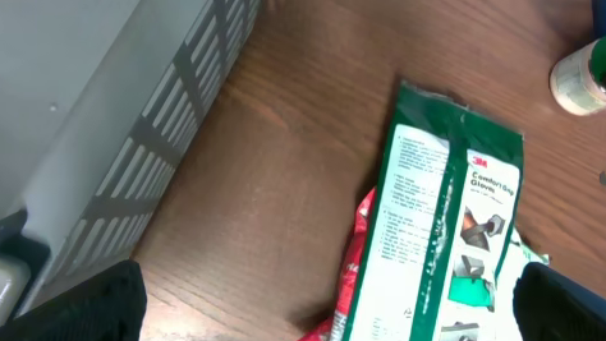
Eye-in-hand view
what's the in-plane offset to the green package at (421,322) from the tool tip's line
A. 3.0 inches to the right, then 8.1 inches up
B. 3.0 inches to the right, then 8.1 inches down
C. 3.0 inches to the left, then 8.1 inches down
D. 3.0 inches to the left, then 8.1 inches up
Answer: B. 3.0 inches to the right, then 8.1 inches down
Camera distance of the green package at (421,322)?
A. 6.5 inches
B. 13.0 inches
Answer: B. 13.0 inches
